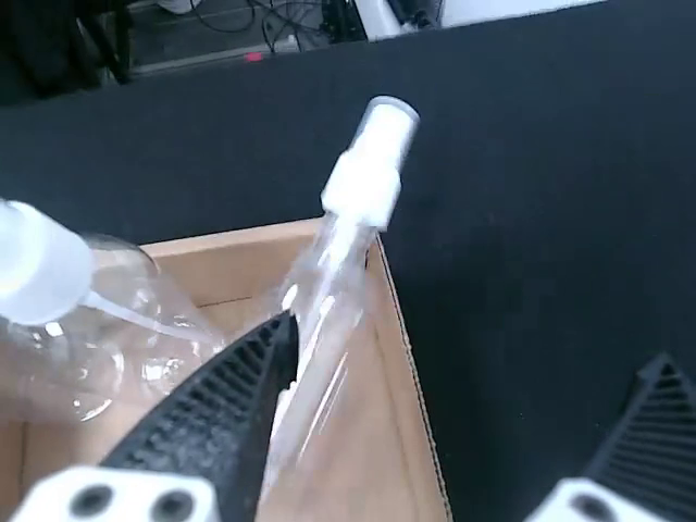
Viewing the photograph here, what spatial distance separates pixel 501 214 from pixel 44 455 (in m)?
0.21

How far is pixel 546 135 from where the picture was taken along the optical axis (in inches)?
9.29

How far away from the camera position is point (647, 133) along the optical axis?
9.25 inches

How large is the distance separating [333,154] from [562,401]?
144 millimetres

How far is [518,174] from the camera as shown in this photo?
0.23 m

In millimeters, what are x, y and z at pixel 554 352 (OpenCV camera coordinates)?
(85, 40, 200)

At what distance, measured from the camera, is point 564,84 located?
24.4cm

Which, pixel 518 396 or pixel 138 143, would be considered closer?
pixel 518 396

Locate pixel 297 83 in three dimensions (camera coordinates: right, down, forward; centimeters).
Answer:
(-2.2, -8.7, 25.0)

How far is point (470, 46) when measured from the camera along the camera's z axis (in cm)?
25.5

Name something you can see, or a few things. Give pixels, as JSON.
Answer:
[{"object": "capped bottle", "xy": [353, 208]}]

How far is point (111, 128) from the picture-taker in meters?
0.25

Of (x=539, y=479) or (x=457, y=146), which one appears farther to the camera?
(x=457, y=146)

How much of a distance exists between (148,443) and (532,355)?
158 mm

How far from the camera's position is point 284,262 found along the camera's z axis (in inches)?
7.79

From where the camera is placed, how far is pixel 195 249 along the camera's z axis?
185 millimetres

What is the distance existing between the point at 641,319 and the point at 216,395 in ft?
0.60
